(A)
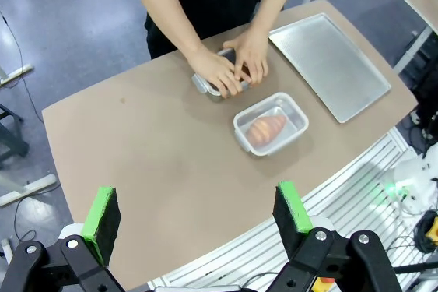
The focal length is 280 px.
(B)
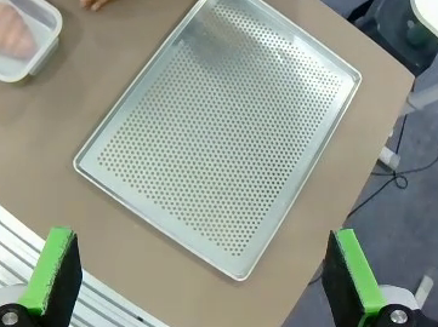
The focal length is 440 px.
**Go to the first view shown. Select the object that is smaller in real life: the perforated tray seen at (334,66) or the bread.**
The bread

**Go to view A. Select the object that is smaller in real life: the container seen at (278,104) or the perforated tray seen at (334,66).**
The container

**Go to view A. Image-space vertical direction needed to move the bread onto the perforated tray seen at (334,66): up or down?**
Up

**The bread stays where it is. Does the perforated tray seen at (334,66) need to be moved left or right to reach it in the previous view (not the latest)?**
Left

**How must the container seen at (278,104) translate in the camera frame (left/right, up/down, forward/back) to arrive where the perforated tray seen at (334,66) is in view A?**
Right 24.1 cm, up 13.8 cm, forward 10.0 cm

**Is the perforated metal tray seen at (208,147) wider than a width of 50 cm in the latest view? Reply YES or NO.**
NO

